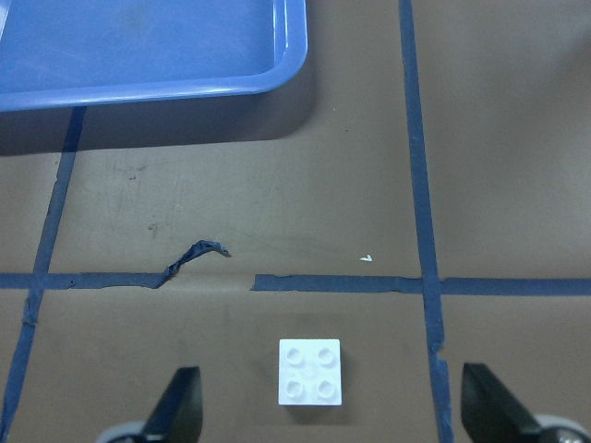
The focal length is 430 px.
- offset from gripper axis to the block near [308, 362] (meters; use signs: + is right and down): (-0.006, 0.020)
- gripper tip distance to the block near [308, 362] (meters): 0.061
